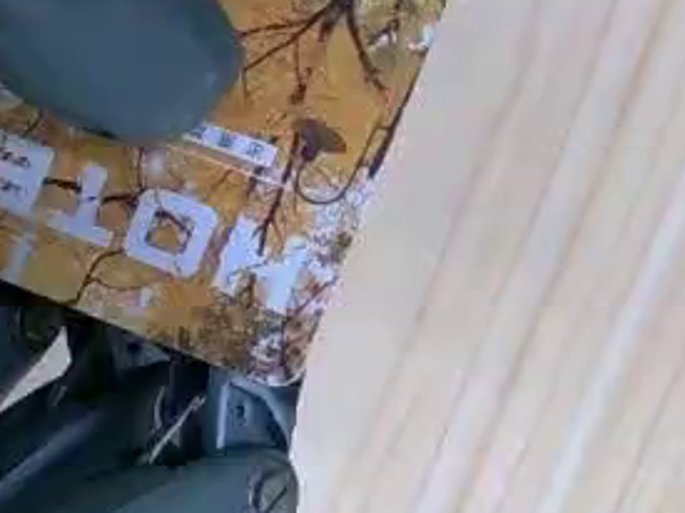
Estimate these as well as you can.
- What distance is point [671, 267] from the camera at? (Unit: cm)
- About 23.3 centimetres from the camera.
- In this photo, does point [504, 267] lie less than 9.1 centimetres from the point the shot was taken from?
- No
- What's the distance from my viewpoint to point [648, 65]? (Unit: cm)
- 22.0 centimetres from the camera.
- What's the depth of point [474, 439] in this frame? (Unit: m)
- The depth is 0.228 metres.
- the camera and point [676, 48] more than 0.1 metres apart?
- Yes
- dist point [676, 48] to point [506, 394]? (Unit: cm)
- Close to 7.7 centimetres.
